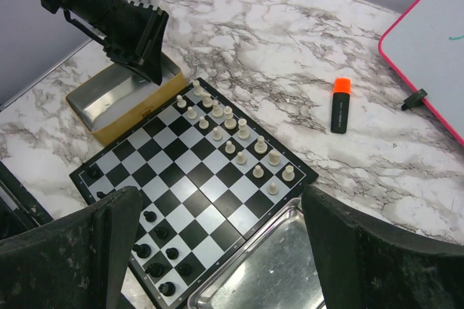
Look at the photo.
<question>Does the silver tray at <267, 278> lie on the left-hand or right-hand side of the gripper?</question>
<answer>right</answer>
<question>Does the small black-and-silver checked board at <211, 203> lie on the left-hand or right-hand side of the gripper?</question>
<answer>left</answer>
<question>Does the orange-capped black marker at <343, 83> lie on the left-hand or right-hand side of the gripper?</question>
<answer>right</answer>
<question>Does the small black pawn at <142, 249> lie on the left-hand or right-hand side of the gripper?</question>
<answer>left</answer>
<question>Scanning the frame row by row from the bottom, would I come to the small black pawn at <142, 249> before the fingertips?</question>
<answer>yes</answer>
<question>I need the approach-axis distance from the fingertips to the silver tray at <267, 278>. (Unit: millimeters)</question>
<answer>30</answer>
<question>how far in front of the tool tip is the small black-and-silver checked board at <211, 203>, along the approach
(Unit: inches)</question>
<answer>5.0</answer>
